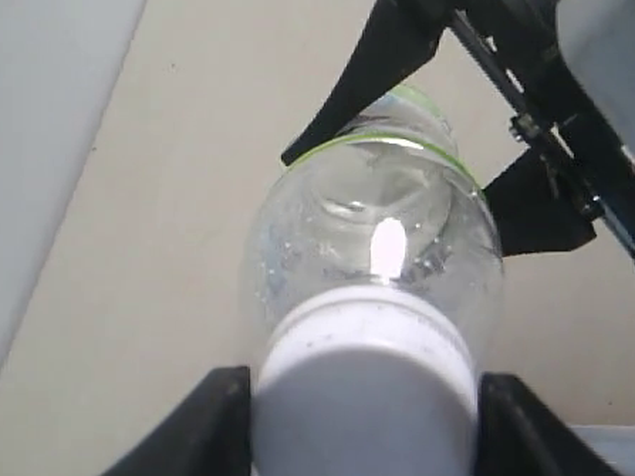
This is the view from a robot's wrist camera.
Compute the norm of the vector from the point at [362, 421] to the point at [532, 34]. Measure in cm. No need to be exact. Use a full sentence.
Going straight from the point at [362, 421] to the point at [532, 34] covers 13 cm.

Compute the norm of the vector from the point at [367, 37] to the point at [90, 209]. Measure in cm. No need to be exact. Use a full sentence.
Going straight from the point at [367, 37] to the point at [90, 209] covers 23 cm.

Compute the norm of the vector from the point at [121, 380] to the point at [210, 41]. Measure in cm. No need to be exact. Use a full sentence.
Going straight from the point at [121, 380] to the point at [210, 41] covers 18 cm.

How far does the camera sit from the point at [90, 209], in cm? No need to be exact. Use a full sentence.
Measured from the camera, the point at [90, 209] is 38 cm away.

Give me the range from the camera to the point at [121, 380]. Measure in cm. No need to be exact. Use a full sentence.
The point at [121, 380] lies at roughly 35 cm from the camera.

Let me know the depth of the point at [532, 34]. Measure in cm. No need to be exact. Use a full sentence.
The point at [532, 34] has a depth from the camera of 19 cm.

